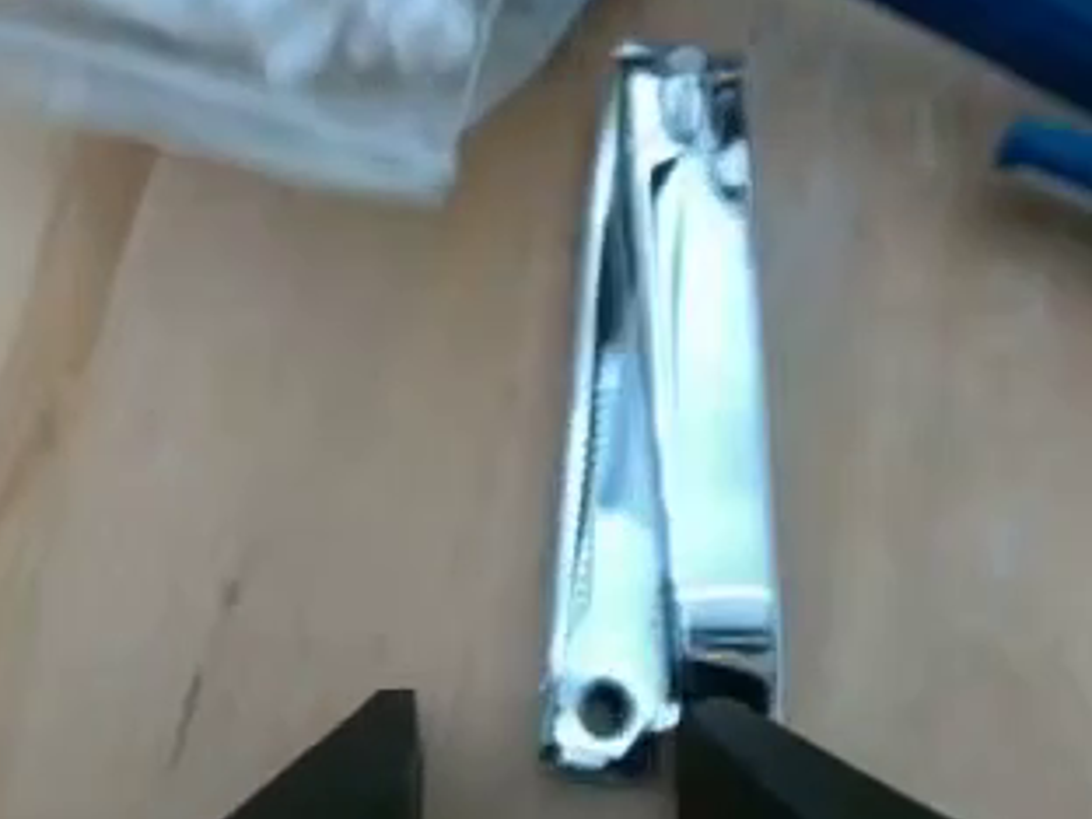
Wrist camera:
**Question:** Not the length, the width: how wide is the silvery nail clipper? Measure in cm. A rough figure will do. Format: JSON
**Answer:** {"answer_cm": 2}

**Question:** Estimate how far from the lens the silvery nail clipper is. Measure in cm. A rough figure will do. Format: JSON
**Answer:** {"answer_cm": 11}

